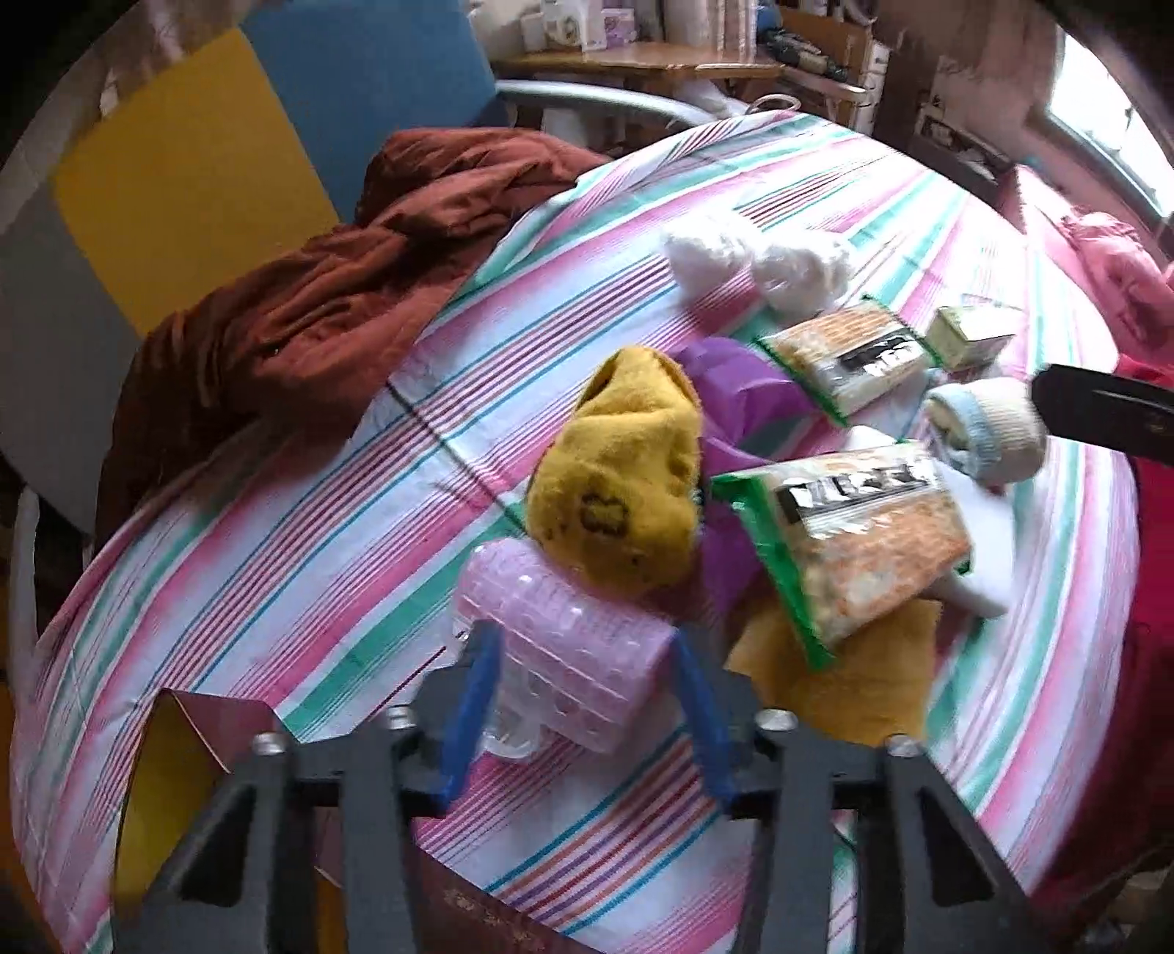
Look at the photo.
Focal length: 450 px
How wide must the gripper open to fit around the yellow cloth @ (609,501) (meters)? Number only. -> 0.048
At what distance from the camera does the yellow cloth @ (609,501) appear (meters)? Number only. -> 0.120
